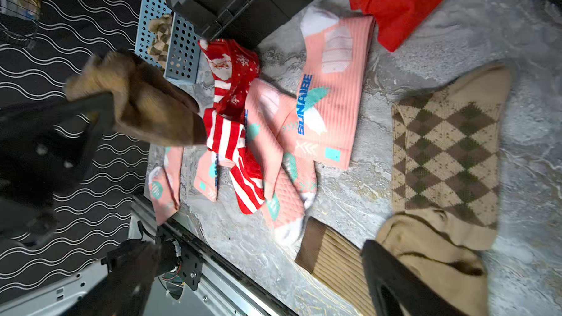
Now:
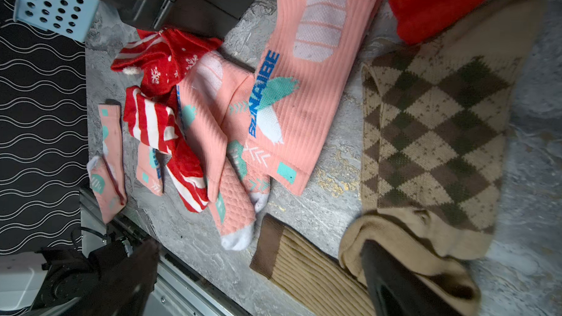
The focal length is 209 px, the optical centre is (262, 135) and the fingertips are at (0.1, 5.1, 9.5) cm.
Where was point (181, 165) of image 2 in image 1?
[248, 168]
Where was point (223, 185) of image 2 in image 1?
[279, 186]
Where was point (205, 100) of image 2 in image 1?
[265, 121]
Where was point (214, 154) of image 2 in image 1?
[272, 161]
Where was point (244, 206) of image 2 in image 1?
[296, 203]
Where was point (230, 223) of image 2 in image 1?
[283, 216]
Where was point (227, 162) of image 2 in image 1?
[281, 169]
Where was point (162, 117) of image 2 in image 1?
[235, 132]
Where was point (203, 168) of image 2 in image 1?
[263, 172]
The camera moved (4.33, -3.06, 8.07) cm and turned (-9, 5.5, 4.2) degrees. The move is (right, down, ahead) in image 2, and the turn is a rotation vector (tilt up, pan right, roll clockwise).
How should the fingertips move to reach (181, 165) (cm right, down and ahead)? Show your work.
Same point in image 1: (248, 168)
Lens distortion: small
With the camera's turn undone = (248, 168) rotated by (9, -5.5, -4.2) degrees = (229, 137)
Parallax in x = 229 − 181 = 48 px
Pixels from centre = 229 − 262 = -33 px
Depth = (focal length × move right − pixels from centre × move ahead) ÷ parallax = (209 × 4.33 − (-33) × 8.07) ÷ 48 = (904.97 − (-266.31)) ÷ 48 = 1171.28 ÷ 48 = 24.4 cm
Right of the camera ≈ -9.5 cm
Down from the camera ≈ 3.3 cm
From the fingertips = (right, down, depth) − fingertips = (-9.5, 3.3, 24.4) − (0.1, 5.1, 9.5) = (-9.6, -1.8, 14.9) cm
Between the fingers? no
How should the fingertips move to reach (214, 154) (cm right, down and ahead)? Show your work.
Same point in image 1: (272, 161)
Lens distortion: small
With the camera's turn undone = (272, 161) rotated by (9, -5.5, -4.2) degrees = (253, 128)
Parallax in x = 253 − 214 = 39 px
Pixels from centre = 253 − 262 = -9 px
Depth = (focal length × move right − pixels from centre × move ahead) ÷ parallax = (209 × 4.33 − (-9) × 8.07) ÷ 39 = (904.97 − (-72.63)) ÷ 39 = 977.6 ÷ 39 = 25.1 cm
Right of the camera ≈ -5.8 cm
Down from the camera ≈ 2.1 cm
From the fingertips = (right, down, depth) − fingertips = (-5.8, 2.1, 25.1) − (0.1, 5.1, 9.5) = (-5.9, -3.0, 15.6) cm
Between the fingers? no
